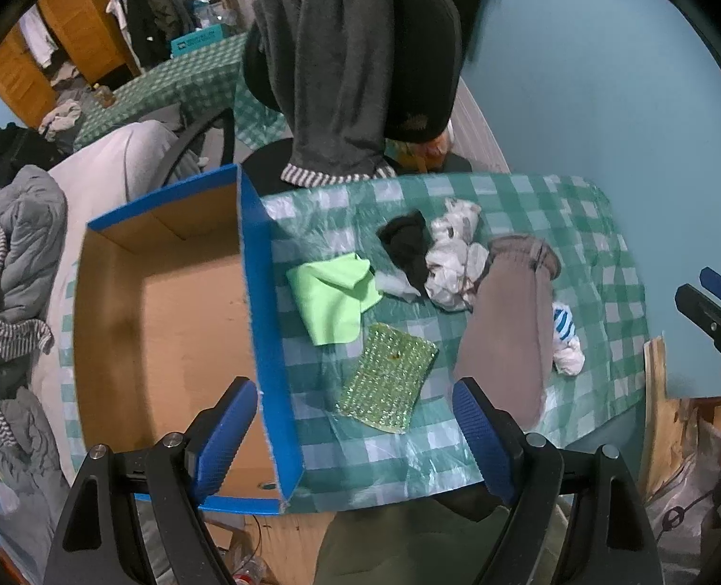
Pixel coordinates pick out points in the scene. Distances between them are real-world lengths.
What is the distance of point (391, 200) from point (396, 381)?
8.63 inches

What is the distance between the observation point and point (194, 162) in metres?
1.121

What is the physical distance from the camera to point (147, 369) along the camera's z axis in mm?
296

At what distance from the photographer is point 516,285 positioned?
0.910 ft

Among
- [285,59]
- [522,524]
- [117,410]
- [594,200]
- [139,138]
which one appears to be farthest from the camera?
[139,138]

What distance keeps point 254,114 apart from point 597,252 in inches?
59.52

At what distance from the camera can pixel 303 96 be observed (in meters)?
0.512

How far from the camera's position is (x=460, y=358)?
284 millimetres

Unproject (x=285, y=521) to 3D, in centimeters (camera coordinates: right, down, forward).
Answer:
(-28.3, 87.5, 83.5)

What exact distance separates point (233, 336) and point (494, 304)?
28.8cm

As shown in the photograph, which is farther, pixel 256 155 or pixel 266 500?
pixel 256 155

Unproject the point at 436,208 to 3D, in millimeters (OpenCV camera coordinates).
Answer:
(98, -108, 355)

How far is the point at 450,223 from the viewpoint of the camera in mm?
306

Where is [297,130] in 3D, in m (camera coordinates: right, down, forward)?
(-0.144, -0.376, 0.590)

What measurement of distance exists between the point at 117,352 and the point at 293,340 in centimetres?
23.8

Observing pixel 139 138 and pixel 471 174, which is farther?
pixel 139 138

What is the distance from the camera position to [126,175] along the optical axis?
69.6cm

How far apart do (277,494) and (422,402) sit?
178 mm

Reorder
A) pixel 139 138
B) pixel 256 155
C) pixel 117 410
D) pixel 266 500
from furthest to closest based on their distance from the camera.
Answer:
pixel 139 138, pixel 256 155, pixel 117 410, pixel 266 500

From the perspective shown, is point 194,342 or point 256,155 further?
point 256,155

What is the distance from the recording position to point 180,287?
324 mm

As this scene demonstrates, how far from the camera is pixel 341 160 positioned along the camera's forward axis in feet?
2.000

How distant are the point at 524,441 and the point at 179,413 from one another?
1.176 ft
